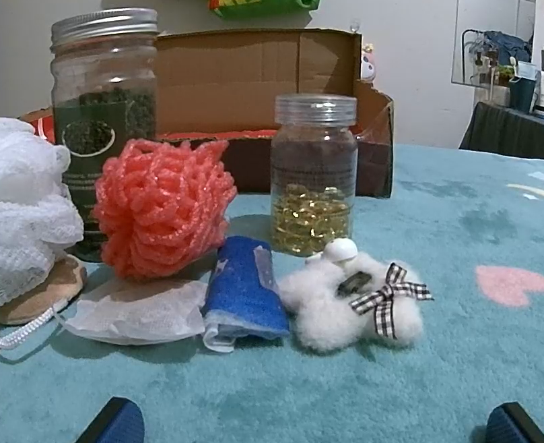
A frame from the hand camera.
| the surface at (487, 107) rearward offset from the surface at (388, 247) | 92.6 centimeters |
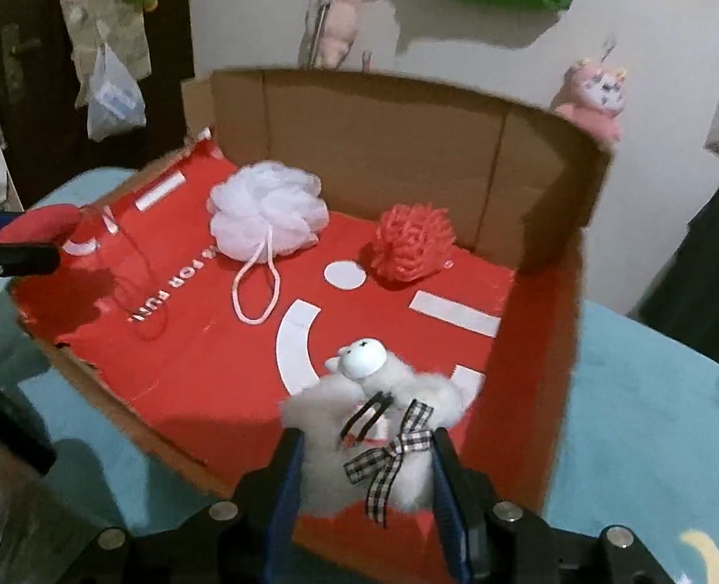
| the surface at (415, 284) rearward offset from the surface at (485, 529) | 22.9 centimeters |
